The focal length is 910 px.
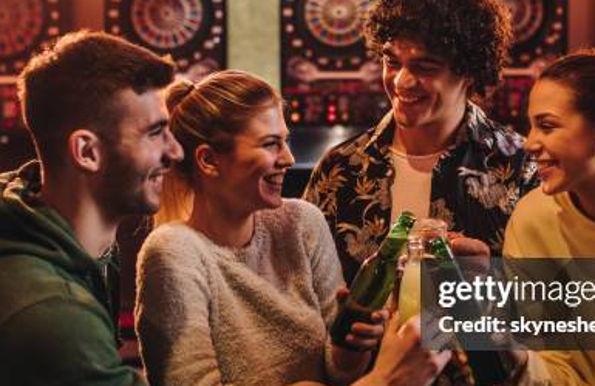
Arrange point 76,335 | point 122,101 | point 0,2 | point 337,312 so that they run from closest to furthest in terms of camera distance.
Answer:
point 76,335
point 122,101
point 337,312
point 0,2

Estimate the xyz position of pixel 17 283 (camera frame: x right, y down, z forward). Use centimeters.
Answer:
(-39, 13, 129)

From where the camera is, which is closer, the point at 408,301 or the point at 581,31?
the point at 408,301

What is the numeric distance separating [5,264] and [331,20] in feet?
13.1

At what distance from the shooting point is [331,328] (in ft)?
6.03

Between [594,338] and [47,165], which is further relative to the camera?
[594,338]

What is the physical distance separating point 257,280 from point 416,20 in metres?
0.86

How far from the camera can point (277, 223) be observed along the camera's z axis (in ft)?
6.34

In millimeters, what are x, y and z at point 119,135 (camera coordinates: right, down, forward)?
(-287, -94, 1482)

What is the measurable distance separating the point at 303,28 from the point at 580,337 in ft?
11.5

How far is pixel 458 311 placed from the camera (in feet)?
5.03

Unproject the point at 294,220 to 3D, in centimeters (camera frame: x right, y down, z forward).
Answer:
(-1, 6, 195)

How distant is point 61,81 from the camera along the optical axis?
1.48 meters

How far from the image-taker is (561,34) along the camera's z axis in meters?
5.20

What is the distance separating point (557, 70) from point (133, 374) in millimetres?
1130

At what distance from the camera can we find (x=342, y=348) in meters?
1.77

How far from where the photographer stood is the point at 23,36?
5.21 m

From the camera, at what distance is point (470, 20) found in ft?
7.60

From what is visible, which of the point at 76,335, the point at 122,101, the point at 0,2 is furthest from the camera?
the point at 0,2

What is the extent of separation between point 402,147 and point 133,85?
100 centimetres

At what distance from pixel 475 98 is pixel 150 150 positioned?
1318 millimetres

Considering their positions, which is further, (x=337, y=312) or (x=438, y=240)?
(x=337, y=312)

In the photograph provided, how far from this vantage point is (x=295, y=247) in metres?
1.91
